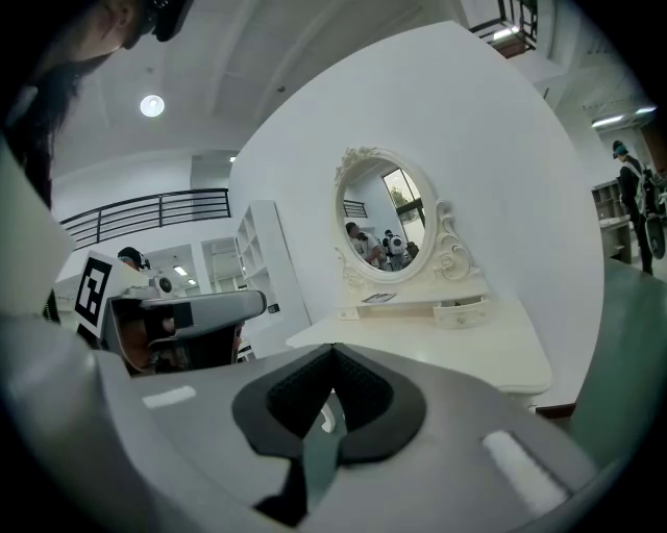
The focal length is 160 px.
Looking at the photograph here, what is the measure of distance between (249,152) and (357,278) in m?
2.35

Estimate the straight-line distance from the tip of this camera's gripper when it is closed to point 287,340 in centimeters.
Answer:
80.0

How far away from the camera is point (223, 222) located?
9.672 feet

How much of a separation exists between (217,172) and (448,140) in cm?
495.0

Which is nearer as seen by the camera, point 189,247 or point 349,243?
point 349,243

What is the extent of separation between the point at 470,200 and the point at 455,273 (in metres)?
0.28

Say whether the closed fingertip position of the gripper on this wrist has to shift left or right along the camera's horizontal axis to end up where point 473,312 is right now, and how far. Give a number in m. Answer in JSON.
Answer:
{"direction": "right", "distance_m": 0.409}

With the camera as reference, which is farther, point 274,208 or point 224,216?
point 224,216

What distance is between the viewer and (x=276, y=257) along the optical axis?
1.39m

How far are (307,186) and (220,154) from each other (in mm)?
4178

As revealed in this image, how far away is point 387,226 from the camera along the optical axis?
2.367 ft

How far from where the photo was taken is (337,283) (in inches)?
42.10

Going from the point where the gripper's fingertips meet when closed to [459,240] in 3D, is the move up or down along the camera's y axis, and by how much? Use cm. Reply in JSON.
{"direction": "up", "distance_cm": 14.8}

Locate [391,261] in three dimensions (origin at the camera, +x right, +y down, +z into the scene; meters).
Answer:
(0.277, -0.024, 0.739)

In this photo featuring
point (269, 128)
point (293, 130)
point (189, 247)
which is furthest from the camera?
point (189, 247)

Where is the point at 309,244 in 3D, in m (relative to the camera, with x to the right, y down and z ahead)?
(-0.198, -0.176, 1.200)

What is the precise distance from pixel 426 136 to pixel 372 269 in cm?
65.4

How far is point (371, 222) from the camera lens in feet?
2.54

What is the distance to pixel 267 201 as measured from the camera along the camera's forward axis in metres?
1.43

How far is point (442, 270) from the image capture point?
21.56 inches

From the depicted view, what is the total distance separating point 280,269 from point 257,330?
570 mm

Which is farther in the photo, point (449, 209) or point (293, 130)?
point (293, 130)

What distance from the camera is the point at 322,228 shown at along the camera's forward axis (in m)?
1.05

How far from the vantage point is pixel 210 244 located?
9.412 ft

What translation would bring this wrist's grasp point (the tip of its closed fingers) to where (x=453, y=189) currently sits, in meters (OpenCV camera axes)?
(0.450, -0.339, 0.359)

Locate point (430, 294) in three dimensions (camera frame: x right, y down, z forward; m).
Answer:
(0.373, 0.106, 0.547)

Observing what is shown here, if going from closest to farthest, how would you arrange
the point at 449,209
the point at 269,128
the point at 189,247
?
the point at 449,209 < the point at 269,128 < the point at 189,247
